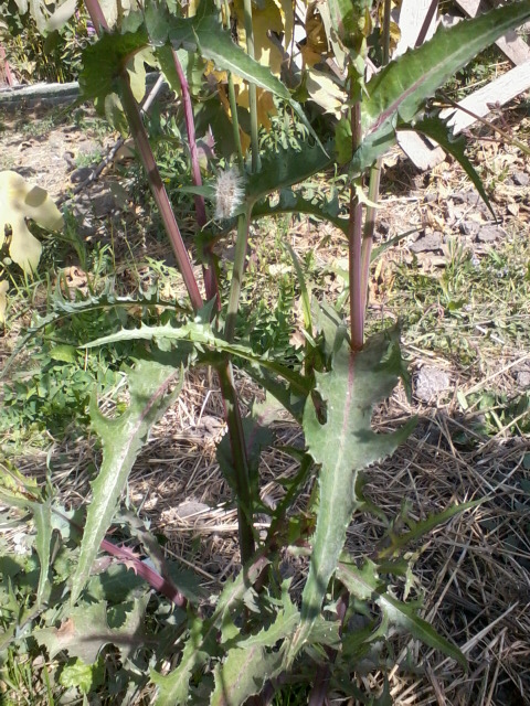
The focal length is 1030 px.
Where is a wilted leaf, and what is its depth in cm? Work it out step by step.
Location: (123, 450)
Edge pixels: (72, 600), (158, 362)
Size in the image = sqrt((158 - 72)^2 + (600 - 362)^2) = 253 px
True size: about 17.3 cm
Distance from the camera = focal length * true size / size in the image = 1030 * 17.3 / 253 = 70.4 cm
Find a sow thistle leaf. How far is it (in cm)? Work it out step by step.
Location: (345, 455)
Edge pixels: (292, 660), (378, 335)
Size in the image = sqrt((378 - 292)^2 + (660 - 335)^2) = 336 px
True size: about 21.6 cm
Distance from the camera = focal length * true size / size in the image = 1030 * 21.6 / 336 = 66.2 cm
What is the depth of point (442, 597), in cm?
97.8
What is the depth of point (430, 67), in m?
0.648
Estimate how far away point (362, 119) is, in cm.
66.2
